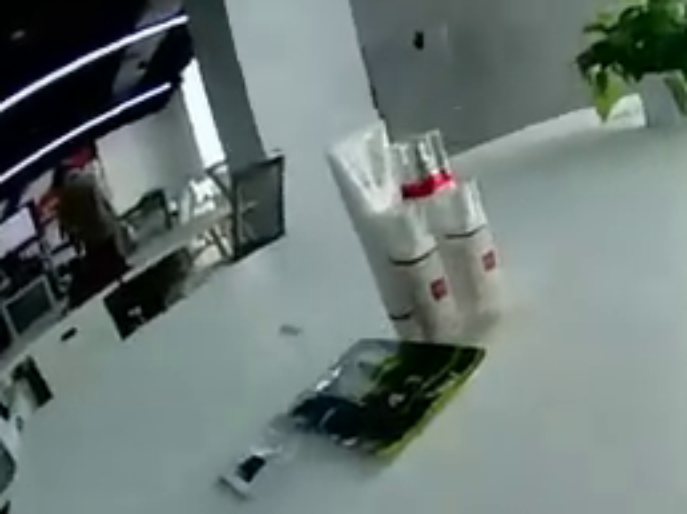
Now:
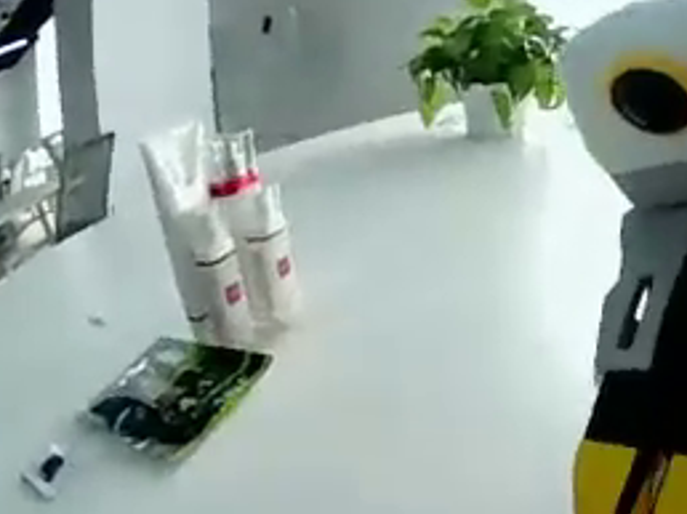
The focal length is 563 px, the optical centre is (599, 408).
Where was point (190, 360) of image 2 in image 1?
[395, 358]
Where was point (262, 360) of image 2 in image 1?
[474, 354]
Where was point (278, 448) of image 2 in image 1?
[497, 438]
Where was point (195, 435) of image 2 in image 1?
[407, 429]
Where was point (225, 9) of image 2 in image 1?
[372, 30]
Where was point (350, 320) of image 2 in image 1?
[560, 311]
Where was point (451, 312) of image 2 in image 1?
[664, 298]
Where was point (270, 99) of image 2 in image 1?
[435, 113]
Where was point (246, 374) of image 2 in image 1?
[457, 367]
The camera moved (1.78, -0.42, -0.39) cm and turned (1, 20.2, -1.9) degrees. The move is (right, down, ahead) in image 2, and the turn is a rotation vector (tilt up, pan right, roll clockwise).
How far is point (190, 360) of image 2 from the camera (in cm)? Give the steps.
Same point in image 1: (395, 358)
Lens distortion: too large to triangulate
Depth ≈ 34.7 cm
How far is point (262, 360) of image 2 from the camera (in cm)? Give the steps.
Same point in image 1: (474, 354)
Lens distortion: too large to triangulate
Depth ≈ 34.6 cm
